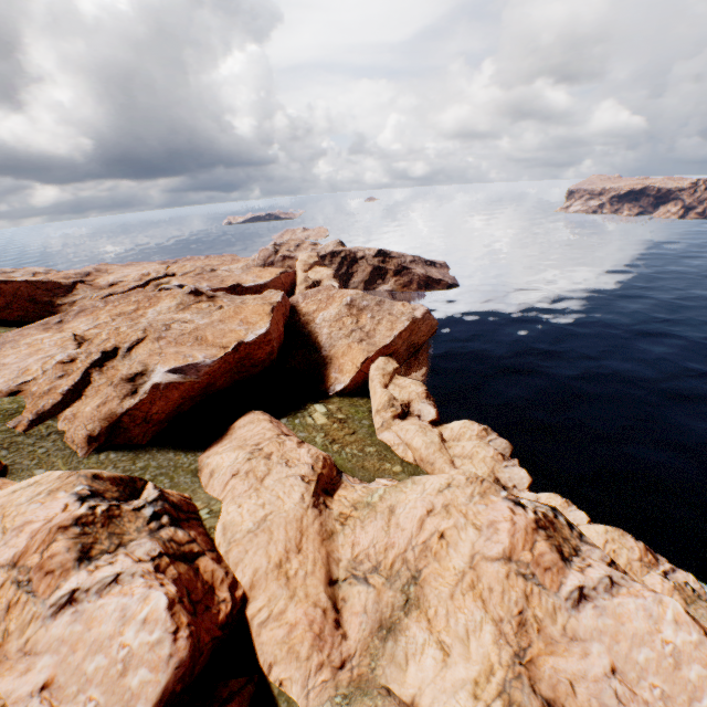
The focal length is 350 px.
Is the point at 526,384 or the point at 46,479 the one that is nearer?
the point at 46,479

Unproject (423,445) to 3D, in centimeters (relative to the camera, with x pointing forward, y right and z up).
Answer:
(3494, 693, -912)

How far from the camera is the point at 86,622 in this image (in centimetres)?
1566

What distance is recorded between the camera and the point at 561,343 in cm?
6019

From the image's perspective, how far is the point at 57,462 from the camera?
29.6m

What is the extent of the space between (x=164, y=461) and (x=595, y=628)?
32491 millimetres

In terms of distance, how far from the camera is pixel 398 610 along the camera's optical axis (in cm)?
1953

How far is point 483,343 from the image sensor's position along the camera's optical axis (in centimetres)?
6197

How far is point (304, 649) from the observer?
705 inches

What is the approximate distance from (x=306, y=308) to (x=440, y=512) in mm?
50410

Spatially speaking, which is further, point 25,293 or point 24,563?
point 25,293

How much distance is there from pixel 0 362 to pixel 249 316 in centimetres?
2815

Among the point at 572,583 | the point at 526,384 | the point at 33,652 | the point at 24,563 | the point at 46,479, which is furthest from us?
the point at 526,384

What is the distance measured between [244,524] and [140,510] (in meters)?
6.22

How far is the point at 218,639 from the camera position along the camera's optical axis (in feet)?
57.6

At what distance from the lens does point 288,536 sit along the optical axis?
22.9 meters

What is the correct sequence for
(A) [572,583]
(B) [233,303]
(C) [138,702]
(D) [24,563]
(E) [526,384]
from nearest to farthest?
(C) [138,702]
(D) [24,563]
(A) [572,583]
(E) [526,384]
(B) [233,303]

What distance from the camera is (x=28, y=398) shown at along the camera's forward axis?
35.6 m

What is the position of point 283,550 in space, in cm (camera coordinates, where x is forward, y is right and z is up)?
(2189, -434, -1221)

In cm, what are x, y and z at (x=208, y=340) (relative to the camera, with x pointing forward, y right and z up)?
(4475, -1839, 161)

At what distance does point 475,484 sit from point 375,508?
7.15 metres

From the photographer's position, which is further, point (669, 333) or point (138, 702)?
point (669, 333)

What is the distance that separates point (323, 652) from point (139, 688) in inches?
322
